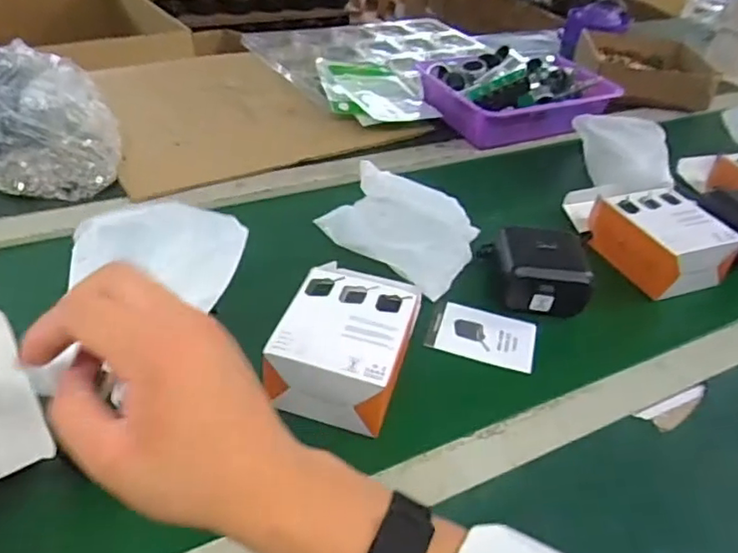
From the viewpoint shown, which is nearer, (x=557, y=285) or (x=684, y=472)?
(x=684, y=472)

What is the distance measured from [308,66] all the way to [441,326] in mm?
640

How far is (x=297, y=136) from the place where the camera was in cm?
94.1

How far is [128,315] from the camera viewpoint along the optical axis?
0.880ft

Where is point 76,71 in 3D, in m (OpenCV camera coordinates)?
(-0.371, -0.260, 0.763)

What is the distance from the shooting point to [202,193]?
0.74m

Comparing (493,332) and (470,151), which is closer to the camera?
(493,332)

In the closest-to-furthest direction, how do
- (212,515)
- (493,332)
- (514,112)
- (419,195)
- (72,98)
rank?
(212,515) < (493,332) < (419,195) < (72,98) < (514,112)

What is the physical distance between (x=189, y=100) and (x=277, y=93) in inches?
5.69

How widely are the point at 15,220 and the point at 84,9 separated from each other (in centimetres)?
129.9

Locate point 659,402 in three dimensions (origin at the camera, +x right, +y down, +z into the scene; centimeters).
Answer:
(25.2, 10.9, 53.4)

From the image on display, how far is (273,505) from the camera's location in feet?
0.84

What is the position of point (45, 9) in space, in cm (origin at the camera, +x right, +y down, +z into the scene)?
(-89.2, -73.6, 166.0)

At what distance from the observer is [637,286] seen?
0.68 m

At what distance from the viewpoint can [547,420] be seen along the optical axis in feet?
1.67

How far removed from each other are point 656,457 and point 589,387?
0.09 metres

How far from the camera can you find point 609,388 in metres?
0.55

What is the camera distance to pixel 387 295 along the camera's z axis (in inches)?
20.67

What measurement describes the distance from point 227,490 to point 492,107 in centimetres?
74.2

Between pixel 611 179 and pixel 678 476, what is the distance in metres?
0.45

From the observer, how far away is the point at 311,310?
1.645 feet

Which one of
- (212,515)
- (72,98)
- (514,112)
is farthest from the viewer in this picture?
(514,112)

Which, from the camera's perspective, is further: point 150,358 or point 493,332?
point 493,332
